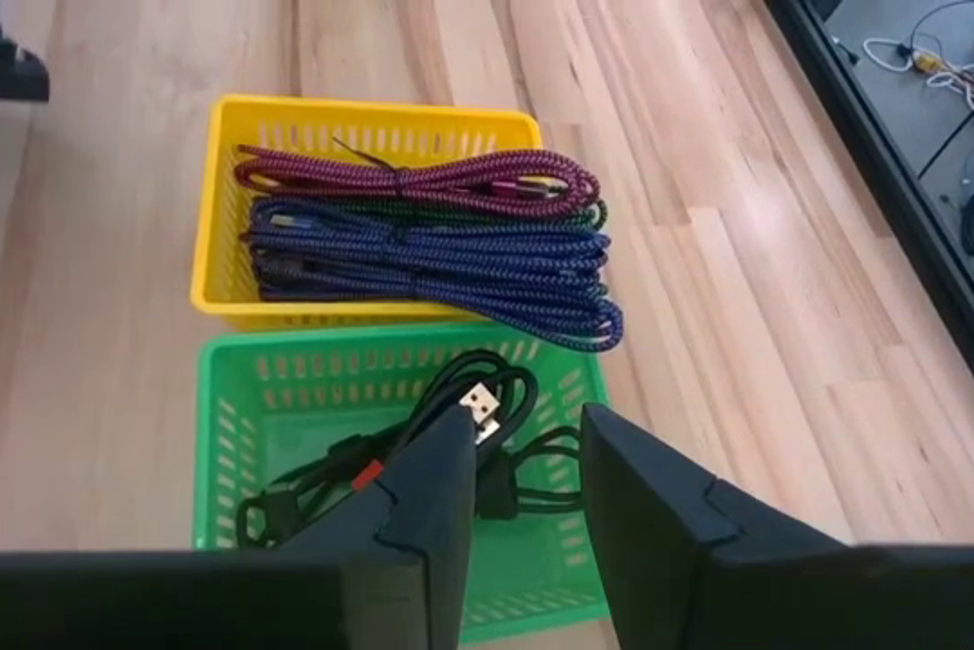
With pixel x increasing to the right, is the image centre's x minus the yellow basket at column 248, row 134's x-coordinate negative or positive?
positive
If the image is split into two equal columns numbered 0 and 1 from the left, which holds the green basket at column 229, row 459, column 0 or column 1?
column 0
